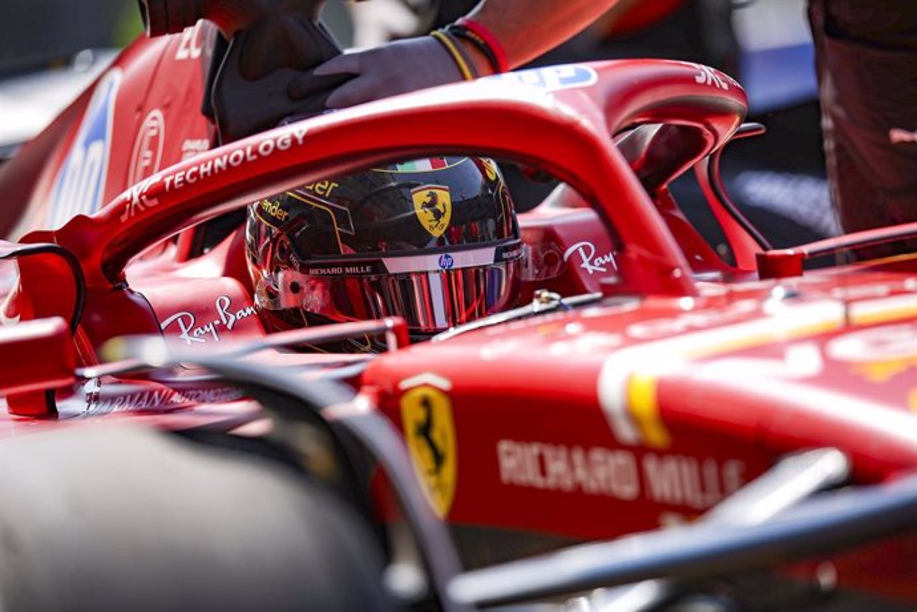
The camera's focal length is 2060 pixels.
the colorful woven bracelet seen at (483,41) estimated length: 0.3ft
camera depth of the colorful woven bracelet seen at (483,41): 8.0ft
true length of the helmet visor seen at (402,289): 0.9ft
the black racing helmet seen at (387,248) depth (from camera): 7.1ft
